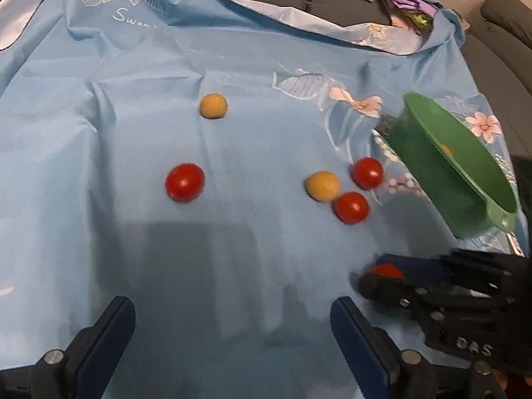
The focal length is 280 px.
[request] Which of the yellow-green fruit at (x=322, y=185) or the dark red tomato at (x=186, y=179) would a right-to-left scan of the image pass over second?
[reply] the dark red tomato
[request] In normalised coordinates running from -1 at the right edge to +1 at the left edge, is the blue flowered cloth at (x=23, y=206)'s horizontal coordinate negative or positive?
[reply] positive
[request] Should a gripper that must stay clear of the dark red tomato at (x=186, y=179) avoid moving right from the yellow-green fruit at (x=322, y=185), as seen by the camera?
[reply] no
